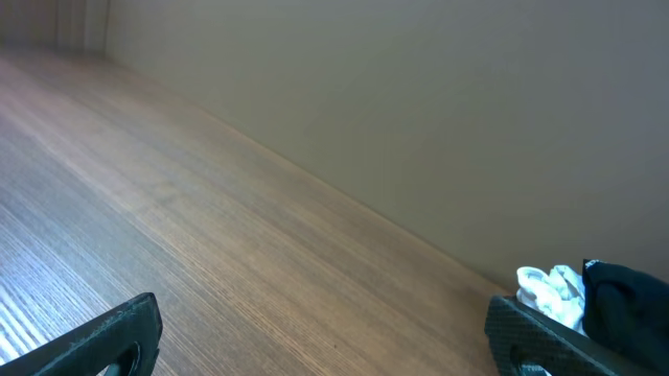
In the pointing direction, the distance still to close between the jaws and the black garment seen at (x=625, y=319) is 19 centimetres.
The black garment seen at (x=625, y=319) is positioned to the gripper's right.
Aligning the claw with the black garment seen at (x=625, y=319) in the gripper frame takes 31 centimetres right and 20 centimetres down.
